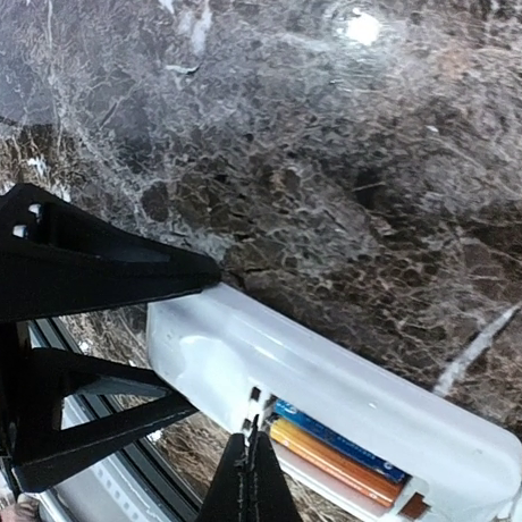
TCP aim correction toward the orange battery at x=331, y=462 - Right by 23 millimeters and down by 7 millimeters.
